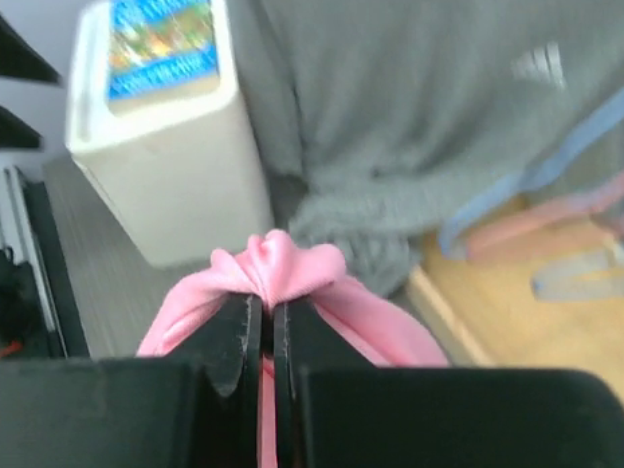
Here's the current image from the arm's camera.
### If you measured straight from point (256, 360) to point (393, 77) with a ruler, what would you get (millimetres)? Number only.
529

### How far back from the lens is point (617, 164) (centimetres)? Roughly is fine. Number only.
61

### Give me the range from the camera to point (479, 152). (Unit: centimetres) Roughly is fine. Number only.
62

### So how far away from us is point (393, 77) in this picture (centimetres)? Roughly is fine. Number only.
57

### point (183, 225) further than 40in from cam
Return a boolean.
False

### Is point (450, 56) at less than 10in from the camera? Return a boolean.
False

